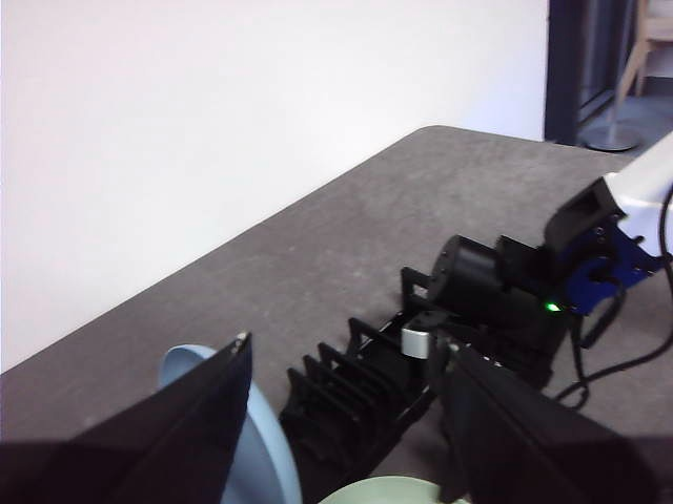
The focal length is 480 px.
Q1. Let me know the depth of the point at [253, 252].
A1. 33.8 in

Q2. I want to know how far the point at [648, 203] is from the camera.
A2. 13.7 in

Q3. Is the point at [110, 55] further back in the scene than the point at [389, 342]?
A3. Yes

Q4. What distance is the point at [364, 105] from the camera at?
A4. 41.5 in

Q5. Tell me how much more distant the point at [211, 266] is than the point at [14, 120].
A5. 8.5 in

